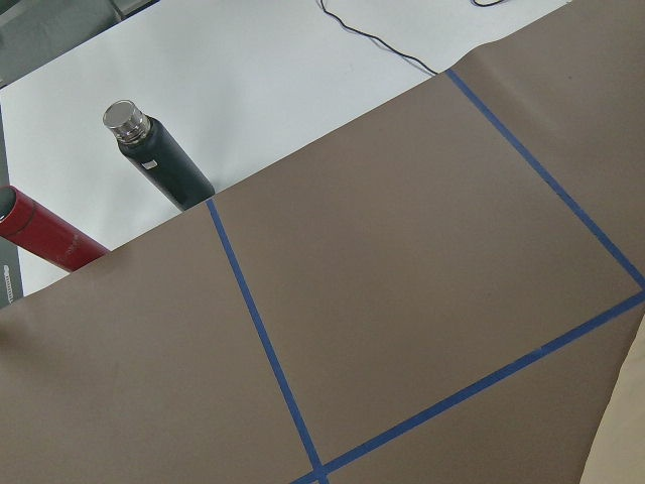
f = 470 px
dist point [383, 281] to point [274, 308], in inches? 5.5 inches
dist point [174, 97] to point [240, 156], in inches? 9.2 inches
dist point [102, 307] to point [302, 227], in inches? 11.8 inches
